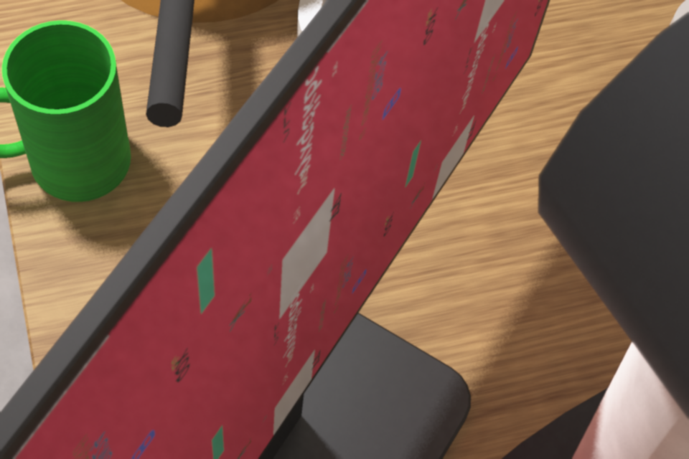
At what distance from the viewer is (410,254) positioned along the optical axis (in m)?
0.88

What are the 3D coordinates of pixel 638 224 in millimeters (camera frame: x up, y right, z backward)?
(1, 63, -271)

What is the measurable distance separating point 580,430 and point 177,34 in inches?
14.63

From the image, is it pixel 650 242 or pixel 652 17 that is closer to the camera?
pixel 650 242

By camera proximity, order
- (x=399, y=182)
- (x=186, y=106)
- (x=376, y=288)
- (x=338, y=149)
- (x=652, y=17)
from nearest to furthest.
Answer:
(x=338, y=149)
(x=399, y=182)
(x=376, y=288)
(x=186, y=106)
(x=652, y=17)

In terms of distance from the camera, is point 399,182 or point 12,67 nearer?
point 399,182

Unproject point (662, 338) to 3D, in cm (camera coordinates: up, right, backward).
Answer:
(-2.4, 6.9, -27.6)

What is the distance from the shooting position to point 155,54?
0.79 meters

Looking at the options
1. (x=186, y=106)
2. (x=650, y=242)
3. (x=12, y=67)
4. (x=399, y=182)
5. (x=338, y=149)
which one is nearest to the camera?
(x=650, y=242)

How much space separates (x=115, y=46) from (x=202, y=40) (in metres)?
0.06

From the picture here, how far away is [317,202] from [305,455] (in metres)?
0.34

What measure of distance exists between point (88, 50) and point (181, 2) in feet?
0.24

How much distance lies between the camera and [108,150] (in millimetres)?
847

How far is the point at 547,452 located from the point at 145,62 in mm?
493

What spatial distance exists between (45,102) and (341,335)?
0.970ft

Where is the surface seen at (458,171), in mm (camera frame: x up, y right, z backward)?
(42, 83, -918)

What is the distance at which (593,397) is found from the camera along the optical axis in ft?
1.91

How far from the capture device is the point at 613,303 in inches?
11.69

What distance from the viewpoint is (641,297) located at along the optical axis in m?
0.28

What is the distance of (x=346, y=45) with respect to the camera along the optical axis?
1.377 feet

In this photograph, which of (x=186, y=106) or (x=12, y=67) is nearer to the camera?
(x=12, y=67)

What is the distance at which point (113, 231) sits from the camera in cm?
87.7

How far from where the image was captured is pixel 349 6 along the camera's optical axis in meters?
0.40
